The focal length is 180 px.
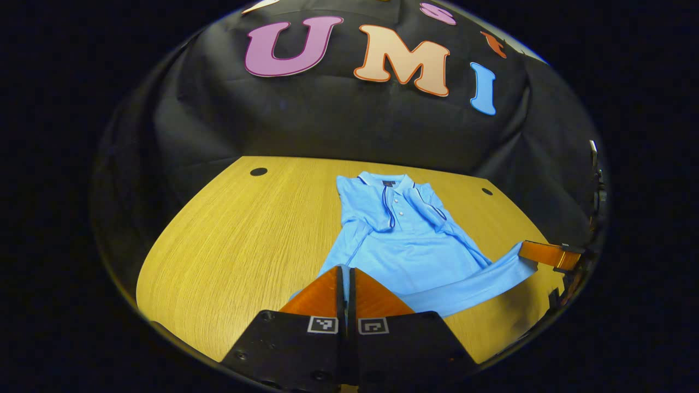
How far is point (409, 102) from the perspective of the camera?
43.2 centimetres

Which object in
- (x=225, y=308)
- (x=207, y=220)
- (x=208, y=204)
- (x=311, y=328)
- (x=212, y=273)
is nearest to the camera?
(x=311, y=328)

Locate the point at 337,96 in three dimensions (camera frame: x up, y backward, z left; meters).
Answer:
(0.331, -0.416, 0.033)

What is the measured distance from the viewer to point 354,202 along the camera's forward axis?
1.171ft

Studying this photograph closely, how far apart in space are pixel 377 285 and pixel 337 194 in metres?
0.309

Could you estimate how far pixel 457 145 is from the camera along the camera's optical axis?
52.2cm

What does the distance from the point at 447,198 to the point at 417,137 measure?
0.825ft

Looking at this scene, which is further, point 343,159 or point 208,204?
point 343,159

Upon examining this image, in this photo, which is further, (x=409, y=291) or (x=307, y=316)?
(x=409, y=291)

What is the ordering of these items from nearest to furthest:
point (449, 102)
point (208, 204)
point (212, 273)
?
point (212, 273)
point (208, 204)
point (449, 102)

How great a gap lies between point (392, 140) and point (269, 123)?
0.397m

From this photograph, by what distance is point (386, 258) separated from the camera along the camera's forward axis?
0.826 feet

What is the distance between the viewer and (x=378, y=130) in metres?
0.500

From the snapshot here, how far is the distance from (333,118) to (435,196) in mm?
383

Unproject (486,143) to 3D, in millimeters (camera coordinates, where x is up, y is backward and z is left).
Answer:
(258, -515, -560)

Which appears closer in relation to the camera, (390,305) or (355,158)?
(390,305)

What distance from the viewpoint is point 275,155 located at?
0.542 meters

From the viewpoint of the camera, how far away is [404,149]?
1.803 feet

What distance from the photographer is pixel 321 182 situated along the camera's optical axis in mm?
443

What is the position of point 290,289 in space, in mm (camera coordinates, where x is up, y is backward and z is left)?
(-138, -199, 80)

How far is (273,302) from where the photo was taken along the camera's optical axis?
177 mm

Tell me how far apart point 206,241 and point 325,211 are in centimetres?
25.2

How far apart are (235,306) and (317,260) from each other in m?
0.152
